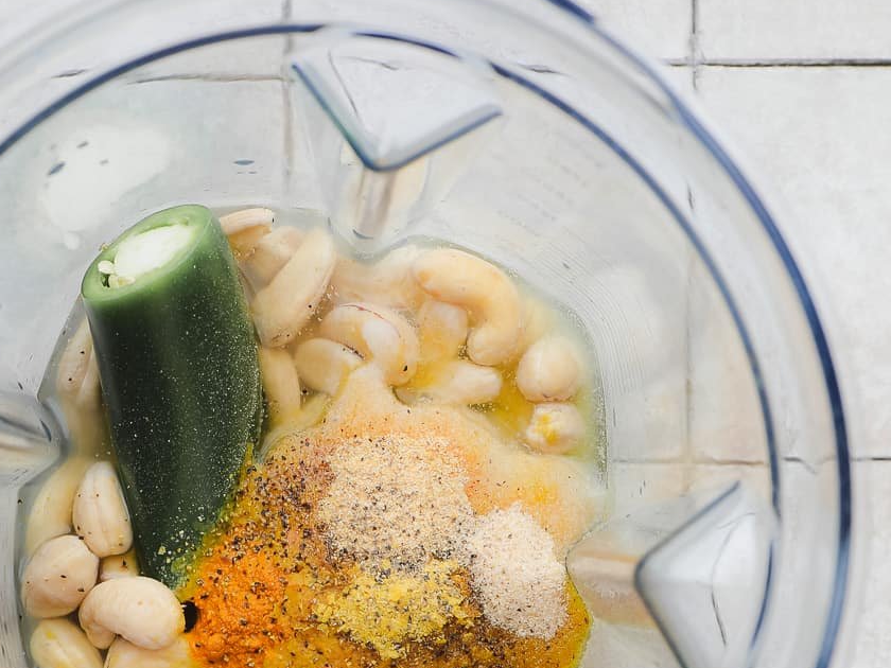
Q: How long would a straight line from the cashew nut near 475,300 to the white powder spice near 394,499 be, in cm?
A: About 4.2 centimeters, straight-line.
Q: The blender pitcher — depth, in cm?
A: About 34.7 centimeters from the camera.
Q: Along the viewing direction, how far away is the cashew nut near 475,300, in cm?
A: Close to 39.0 centimeters.
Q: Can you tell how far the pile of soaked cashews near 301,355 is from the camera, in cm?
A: 39.2 centimeters or so.
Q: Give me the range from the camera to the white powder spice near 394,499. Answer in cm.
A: That's 37.9 centimeters.
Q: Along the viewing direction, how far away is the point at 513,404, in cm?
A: The depth is 39.6 centimeters.
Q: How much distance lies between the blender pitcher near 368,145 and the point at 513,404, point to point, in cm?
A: ~7.0 centimeters
